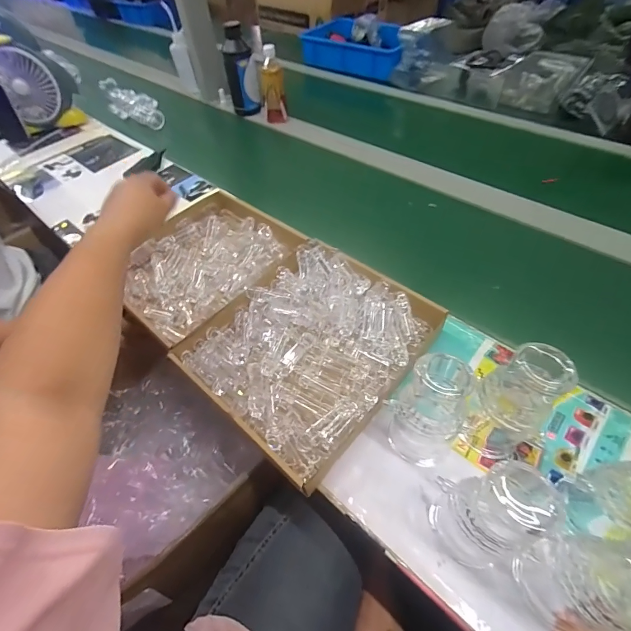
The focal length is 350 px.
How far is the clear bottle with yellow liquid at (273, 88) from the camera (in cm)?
100.3
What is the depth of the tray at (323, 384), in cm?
53.3
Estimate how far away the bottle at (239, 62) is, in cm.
101.8
